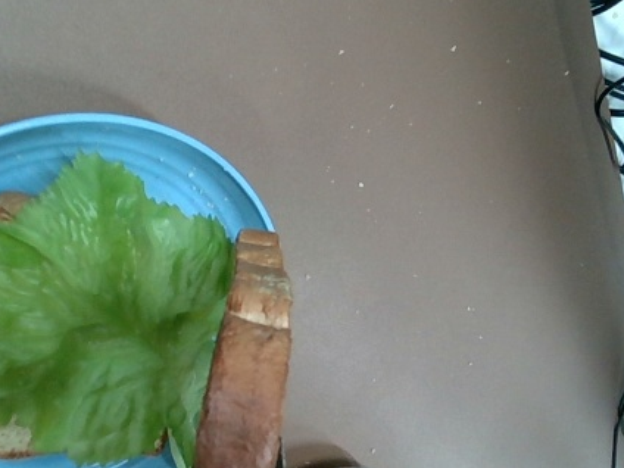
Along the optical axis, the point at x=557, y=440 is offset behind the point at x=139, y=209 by 44 centimeters.
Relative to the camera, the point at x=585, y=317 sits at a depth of 60 centimeters.
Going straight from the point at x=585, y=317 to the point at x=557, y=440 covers 16 centimeters.
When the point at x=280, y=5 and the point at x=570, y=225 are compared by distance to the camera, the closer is the point at x=280, y=5.
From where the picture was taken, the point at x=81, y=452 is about 22 centimeters away.
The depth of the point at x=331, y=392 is 38 centimeters.
